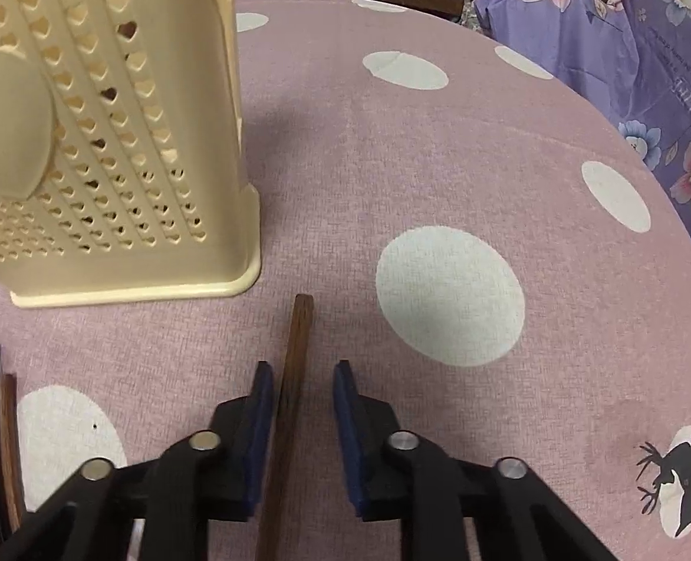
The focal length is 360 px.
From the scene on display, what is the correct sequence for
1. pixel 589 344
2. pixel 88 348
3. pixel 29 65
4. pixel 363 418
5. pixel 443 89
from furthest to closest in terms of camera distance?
1. pixel 443 89
2. pixel 589 344
3. pixel 88 348
4. pixel 363 418
5. pixel 29 65

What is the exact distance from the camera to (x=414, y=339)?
14.1 centimetres

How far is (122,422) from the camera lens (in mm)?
110

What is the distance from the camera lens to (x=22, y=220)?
0.267 feet

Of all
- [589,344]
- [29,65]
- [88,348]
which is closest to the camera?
[29,65]

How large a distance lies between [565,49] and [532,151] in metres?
0.457

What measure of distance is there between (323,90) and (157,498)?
24.5cm

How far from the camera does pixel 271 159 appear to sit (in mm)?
184

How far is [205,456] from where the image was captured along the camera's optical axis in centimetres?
6.8

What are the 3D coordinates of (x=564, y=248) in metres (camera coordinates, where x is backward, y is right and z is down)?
(-0.175, 0.123, -0.017)

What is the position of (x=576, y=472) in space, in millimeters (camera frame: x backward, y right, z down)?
(-115, 101, 80)

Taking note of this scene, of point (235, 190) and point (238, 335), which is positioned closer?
point (235, 190)

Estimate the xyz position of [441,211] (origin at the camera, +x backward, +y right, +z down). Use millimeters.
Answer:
(-176, 49, -34)

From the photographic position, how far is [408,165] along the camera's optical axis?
19.2cm

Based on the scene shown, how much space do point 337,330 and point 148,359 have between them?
7.6 centimetres

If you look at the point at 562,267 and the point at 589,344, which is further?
the point at 562,267

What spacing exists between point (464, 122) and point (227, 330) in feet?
0.661

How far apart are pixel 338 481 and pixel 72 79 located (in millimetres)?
138

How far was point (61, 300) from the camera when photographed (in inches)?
4.95

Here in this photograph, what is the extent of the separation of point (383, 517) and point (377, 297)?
93mm

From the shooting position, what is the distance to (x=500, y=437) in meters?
0.123

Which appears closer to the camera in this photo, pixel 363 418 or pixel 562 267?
pixel 363 418

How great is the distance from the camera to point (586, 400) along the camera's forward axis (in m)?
0.132
